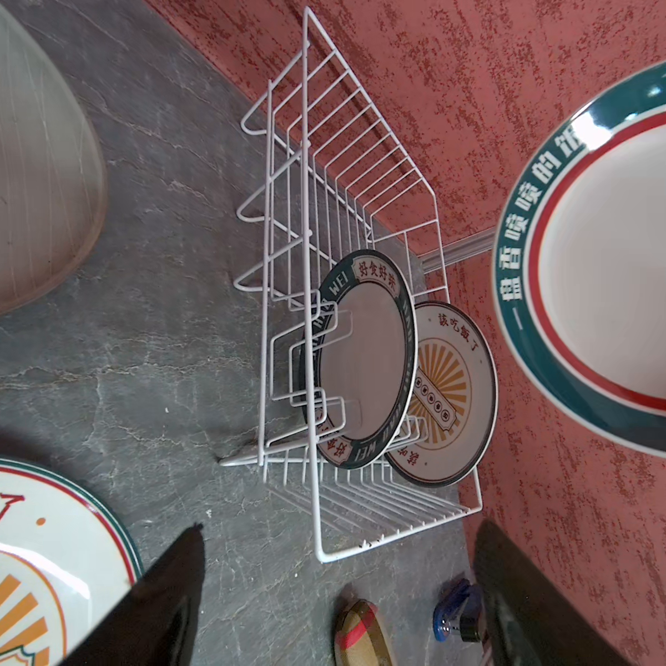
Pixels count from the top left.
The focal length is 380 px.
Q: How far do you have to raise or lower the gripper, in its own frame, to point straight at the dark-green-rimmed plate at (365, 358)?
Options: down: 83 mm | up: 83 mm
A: down: 83 mm
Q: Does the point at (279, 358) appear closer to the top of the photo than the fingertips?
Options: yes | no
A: yes
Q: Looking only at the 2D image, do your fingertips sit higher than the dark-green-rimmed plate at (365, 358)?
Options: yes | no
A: no
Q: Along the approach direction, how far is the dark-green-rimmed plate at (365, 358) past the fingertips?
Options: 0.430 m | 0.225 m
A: 0.225 m
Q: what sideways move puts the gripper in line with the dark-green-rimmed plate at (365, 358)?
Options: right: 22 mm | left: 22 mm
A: right: 22 mm
